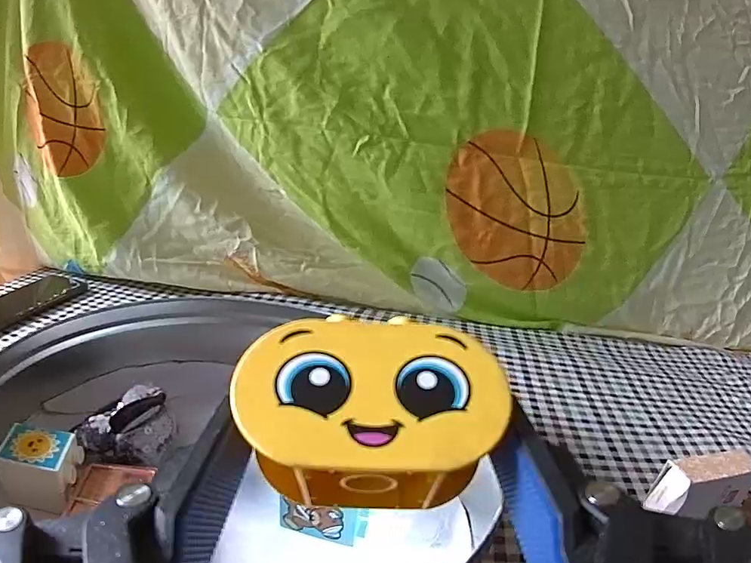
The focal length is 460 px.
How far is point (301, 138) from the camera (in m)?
0.427
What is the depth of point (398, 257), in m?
0.473
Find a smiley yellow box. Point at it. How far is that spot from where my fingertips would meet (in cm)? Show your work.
Where the fingertips would meet: pixel (366, 406), depth ~ 13.1 cm
Smiley yellow box: pixel (370, 404), depth ~ 9.5 cm
Forward = object depth - fingertip depth = 9.5 - 13.1 = -3.6 cm
Right of the fingertips ~ 0.1 cm
Down from the fingertips ~ -1.0 cm
Total distance = sqrt(forward**2 + right**2 + down**2) = sqrt((-3.6)**2 + 0.1**2 + (-1.0)**2) = 3.7 cm
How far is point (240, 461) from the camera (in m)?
0.097
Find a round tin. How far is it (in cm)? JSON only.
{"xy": [3, 373], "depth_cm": 19.6}
